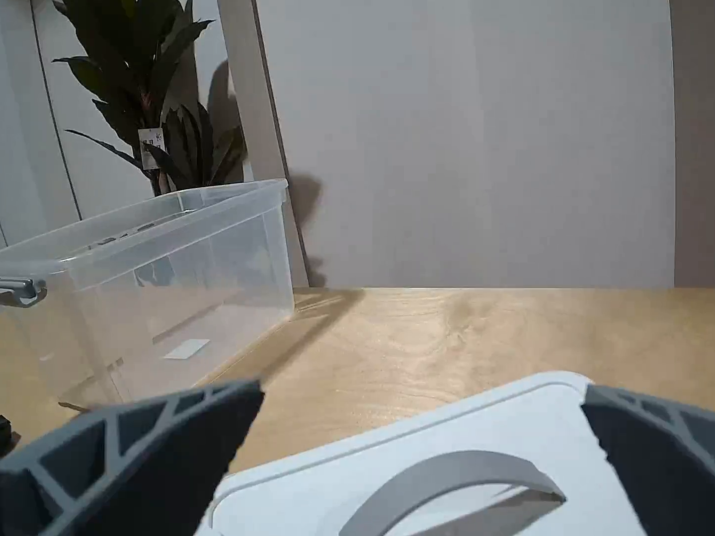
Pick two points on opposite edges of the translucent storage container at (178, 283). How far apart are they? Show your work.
True span ≈ 26.8 cm
Edges: (27, 338), (288, 255)
Apparent span = sqrt((288 - 27)^2 + (338 - 255)^2) = 274 px
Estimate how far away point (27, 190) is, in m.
2.076
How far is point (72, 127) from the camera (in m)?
2.101
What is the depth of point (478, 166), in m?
1.540
